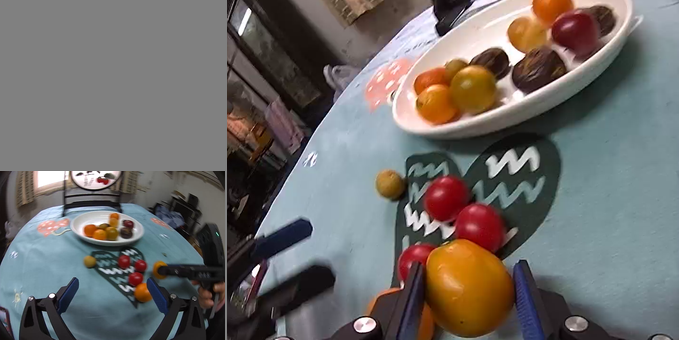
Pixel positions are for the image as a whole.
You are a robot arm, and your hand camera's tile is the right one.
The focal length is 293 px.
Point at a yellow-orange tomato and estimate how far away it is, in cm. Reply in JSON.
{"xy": [470, 298], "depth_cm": 10.3}
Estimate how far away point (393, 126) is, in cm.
33.3
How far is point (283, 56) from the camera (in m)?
1.30
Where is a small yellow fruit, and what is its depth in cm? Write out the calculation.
Pixel: (390, 183)
Opposite edges: (390, 169), (390, 201)
Span in pixels = 201 - 169 = 32 px
True span ≈ 2.7 cm
Depth = focal length × true span / span in pixels = 293 × 2.7 / 32 = 24.7 cm
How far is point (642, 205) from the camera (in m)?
0.13
